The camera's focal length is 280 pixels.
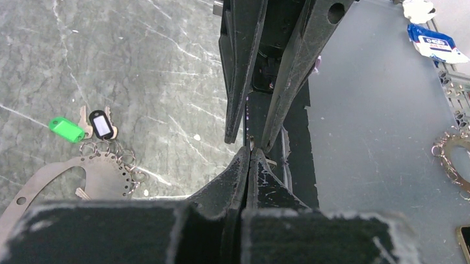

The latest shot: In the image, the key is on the left.
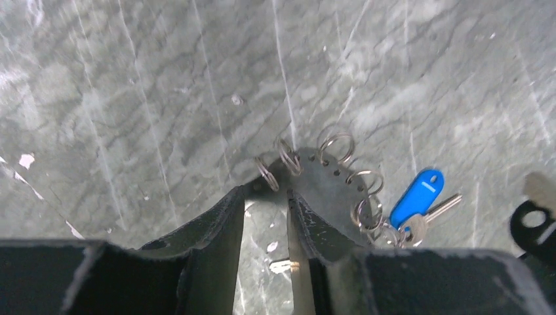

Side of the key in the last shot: right.
